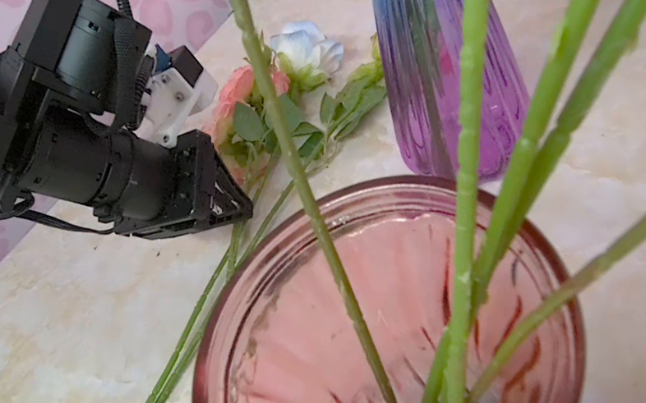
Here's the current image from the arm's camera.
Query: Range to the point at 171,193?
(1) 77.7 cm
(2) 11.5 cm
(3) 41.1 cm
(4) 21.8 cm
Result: 3
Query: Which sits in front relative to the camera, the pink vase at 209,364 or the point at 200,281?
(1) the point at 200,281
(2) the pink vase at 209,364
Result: 2
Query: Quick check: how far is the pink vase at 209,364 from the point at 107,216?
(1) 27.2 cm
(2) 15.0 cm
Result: 1
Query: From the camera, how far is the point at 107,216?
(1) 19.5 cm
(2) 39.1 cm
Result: 2
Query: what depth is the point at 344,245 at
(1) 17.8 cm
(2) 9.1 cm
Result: 1
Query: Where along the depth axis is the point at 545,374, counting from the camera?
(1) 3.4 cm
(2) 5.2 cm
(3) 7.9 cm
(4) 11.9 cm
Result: 4
